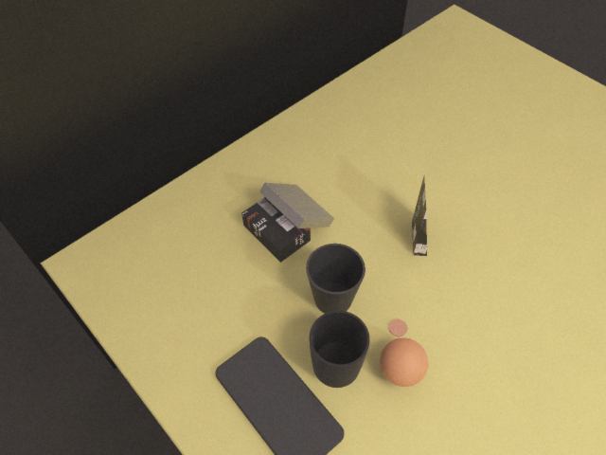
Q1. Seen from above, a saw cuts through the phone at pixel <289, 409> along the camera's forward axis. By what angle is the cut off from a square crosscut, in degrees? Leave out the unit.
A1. 50

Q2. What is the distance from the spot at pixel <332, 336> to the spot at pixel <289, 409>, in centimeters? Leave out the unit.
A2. 10.2

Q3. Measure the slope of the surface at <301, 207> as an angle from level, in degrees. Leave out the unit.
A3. 41

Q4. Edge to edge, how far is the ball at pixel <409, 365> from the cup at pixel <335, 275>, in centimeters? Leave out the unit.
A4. 7.0

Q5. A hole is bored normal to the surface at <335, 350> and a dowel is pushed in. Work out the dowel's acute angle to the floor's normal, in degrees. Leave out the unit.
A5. 0

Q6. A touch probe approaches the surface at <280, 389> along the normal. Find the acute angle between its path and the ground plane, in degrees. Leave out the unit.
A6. 90

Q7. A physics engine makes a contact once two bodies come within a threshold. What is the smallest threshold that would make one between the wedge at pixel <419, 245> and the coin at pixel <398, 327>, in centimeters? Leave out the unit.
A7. 10.3

